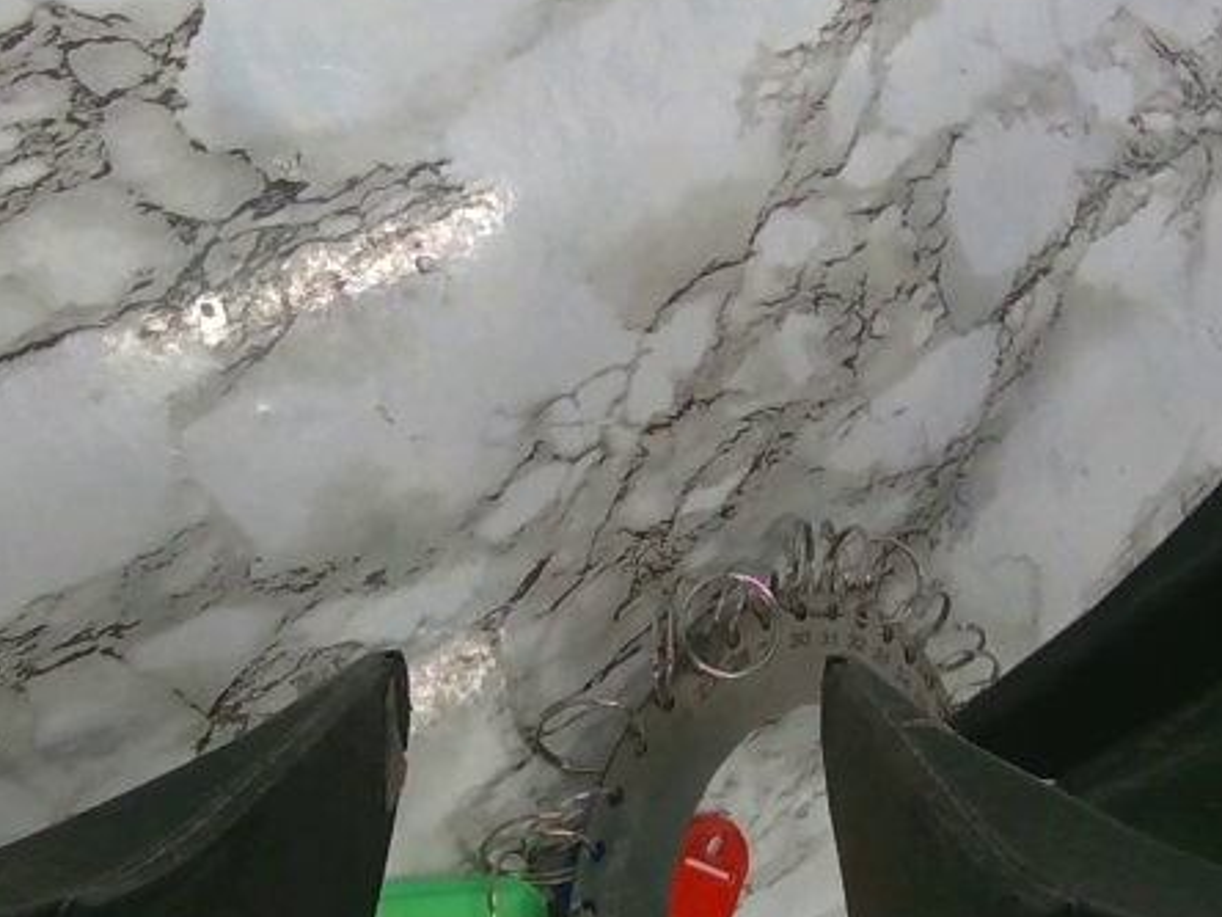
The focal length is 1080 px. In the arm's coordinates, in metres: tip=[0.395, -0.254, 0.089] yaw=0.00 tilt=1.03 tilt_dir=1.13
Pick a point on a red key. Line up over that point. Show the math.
Red key: pixel (714, 855)
Where the gripper would land: (406, 646)
Error right in the picture: about 0.075 m
Error up in the picture: about -0.052 m
Picture right, in the arm's axes = (cos(yaw), sin(yaw)) = (cos(0.00), sin(0.00)) = (1.000, 0.000)
Picture up, in the arm's axes = (-sin(yaw), cos(yaw)) = (0.000, 1.000)
Move = error right * picture right + error up * picture up = 0.075 * (1.000, 0.000) + (-0.052) * (0.000, 1.000) = (0.075, -0.052) m
Goal = tip + move = (0.395, -0.254) + (0.075, -0.052) = (0.470, -0.306) m
Length of the move = sqrt(0.075^2 + (-0.052)^2) = 0.091 m
Already lined up (within 0.02 m)? 0.091 >= 0.02, so no
